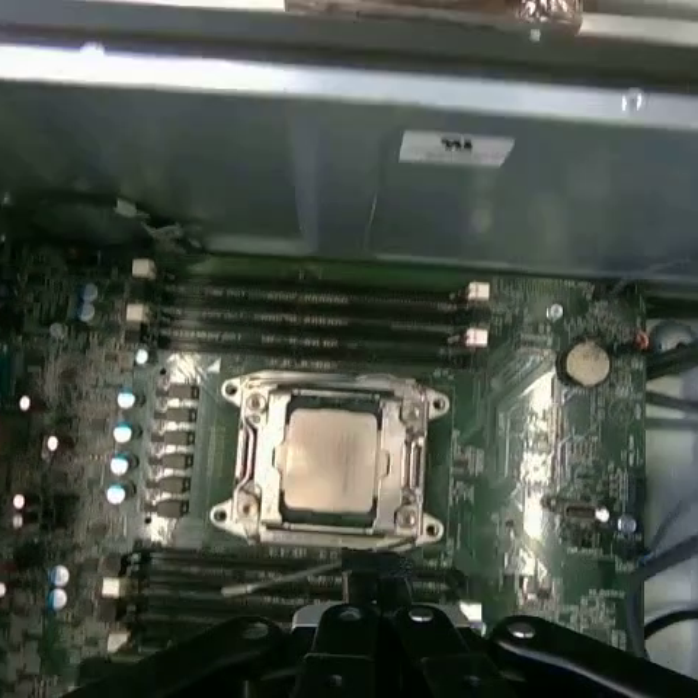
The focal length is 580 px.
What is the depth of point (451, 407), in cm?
26.5
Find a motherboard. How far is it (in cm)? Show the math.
Pixel: (236, 420)
Edges: (7, 471), (643, 471)
Span in the image = 643 − 7 = 636 px
True span ≈ 29.0 cm
Depth = focal length × true span ÷ span in the image = 580 × 29.0 ÷ 636 = 26.4 cm
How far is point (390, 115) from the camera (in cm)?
14.6
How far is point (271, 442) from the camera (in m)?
0.255
